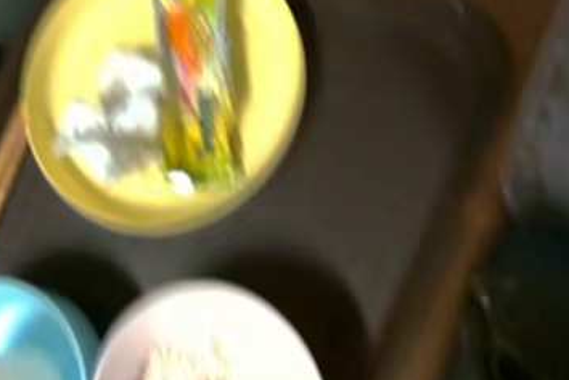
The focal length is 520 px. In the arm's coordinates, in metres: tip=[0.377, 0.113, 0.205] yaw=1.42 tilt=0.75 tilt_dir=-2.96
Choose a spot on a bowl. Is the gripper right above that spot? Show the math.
Bowl: pixel (190, 313)
Going straight down, the gripper lands at: (320, 281)
Offset right in the image: about -0.071 m
Offset up in the image: about -0.018 m
Image right, in the arm's axes = (cos(yaw), sin(yaw)) = (cos(1.42), sin(1.42)) = (0.150, 0.989)
Image up, in the arm's axes = (-sin(yaw), cos(yaw)) = (-0.989, 0.150)
Move = offset right * image right + offset up * image up = -0.071 * (0.150, 0.989) + (-0.018) * (-0.989, 0.150) = (0.007, -0.073) m
Target = tip + move = (0.377, 0.113) + (0.007, -0.073) = (0.384, 0.040) m
Length of the move = sqrt(0.007^2 + (-0.073)^2) = 0.073 m
Lined up (within 0.02 m)? 0.073 >= 0.02, so no
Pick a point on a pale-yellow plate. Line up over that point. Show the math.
Pale-yellow plate: pixel (97, 18)
Going straight down, the gripper lands at: (320, 281)
Offset right in the image: about -0.142 m
Offset up in the image: about 0.172 m
Image right, in the arm's axes = (cos(yaw), sin(yaw)) = (cos(1.42), sin(1.42)) = (0.150, 0.989)
Image up, in the arm's axes = (-sin(yaw), cos(yaw)) = (-0.989, 0.150)
Move = offset right * image right + offset up * image up = -0.142 * (0.150, 0.989) + 0.172 * (-0.989, 0.150) = (-0.191, -0.115) m
Target = tip + move = (0.377, 0.113) + (-0.191, -0.115) = (0.186, -0.002) m
Length of the move = sqrt((-0.191)^2 + (-0.115)^2) = 0.223 m
Lined up to begin with (within 0.02 m)? 0.223 >= 0.02, so no
